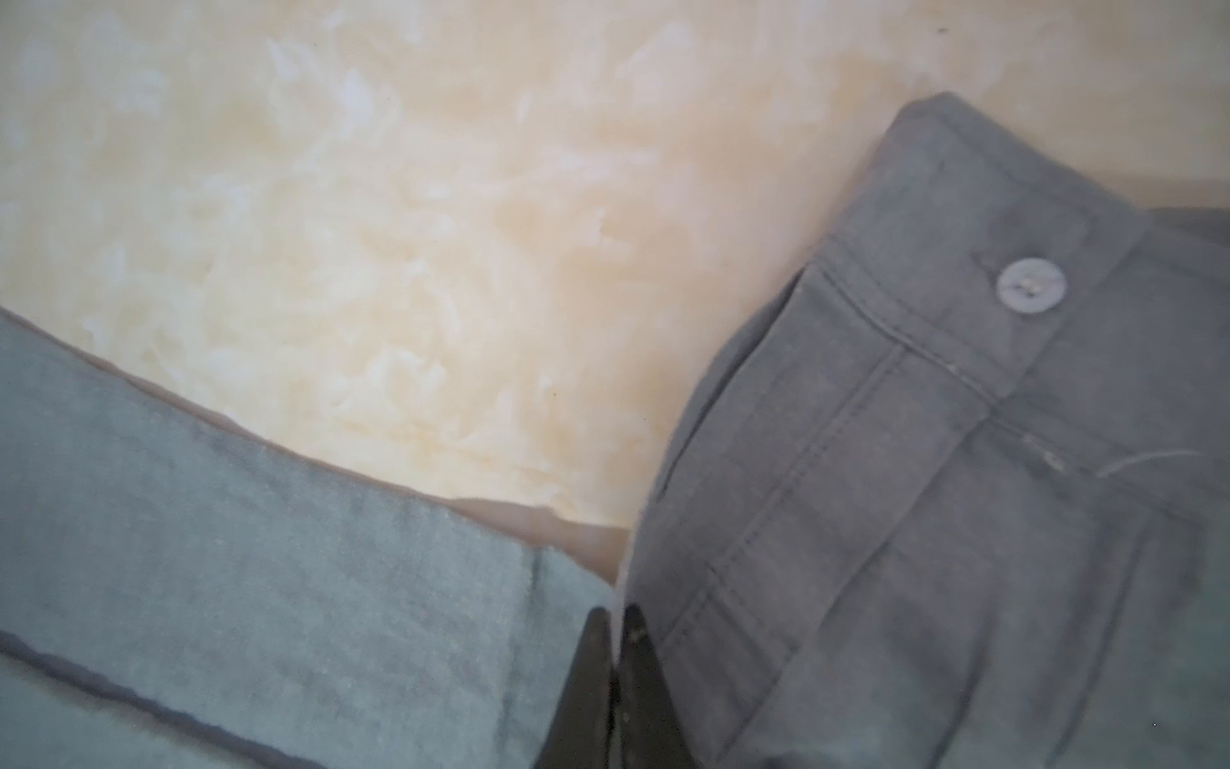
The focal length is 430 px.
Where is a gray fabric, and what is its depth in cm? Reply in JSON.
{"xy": [313, 618], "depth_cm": 13.7}
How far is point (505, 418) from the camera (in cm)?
13.0
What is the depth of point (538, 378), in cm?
12.8
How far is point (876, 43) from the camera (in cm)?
11.6
